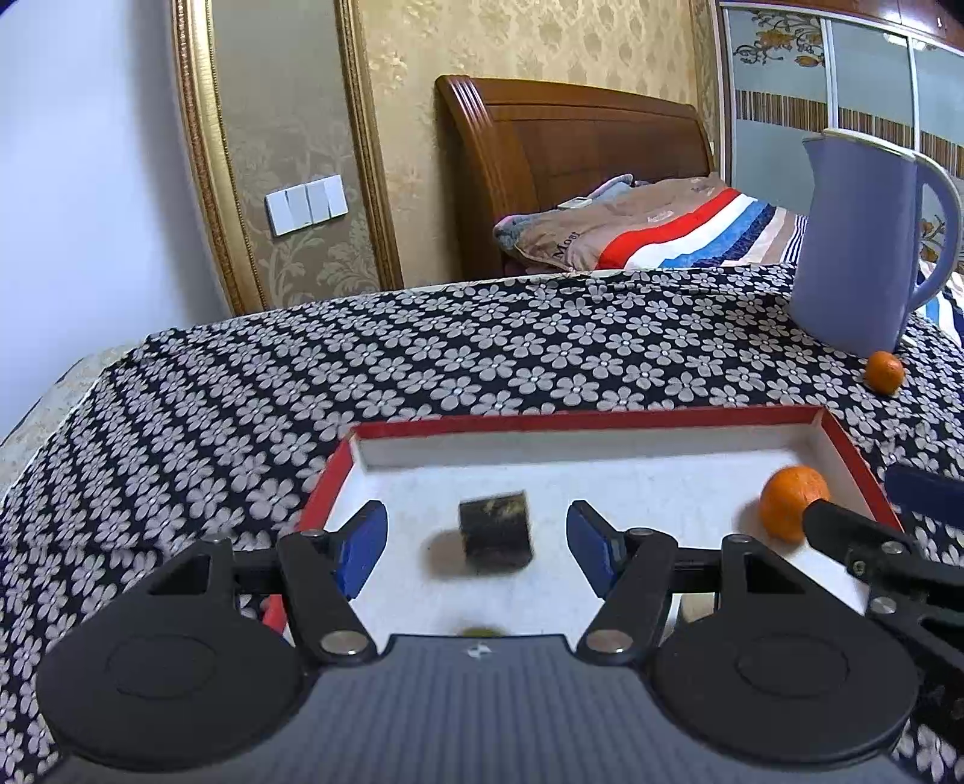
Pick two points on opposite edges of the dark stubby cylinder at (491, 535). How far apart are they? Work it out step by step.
Actual size ≈ 3.3 cm
Opposite edges: (462, 540), (530, 530)
Size in the image = √((530 − 462)² + (540 − 530)²) = 69 px
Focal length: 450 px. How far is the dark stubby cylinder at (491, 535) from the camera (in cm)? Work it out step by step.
Depth = focal length × actual size / size in the image = 450 × 3.3 / 69 = 21.5 cm
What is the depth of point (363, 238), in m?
0.962
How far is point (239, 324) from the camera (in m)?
0.549
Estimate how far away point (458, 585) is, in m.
0.216
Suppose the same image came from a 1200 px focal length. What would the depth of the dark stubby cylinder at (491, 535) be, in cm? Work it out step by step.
Depth = focal length × actual size / size in the image = 1200 × 3.3 / 69 = 57.4 cm
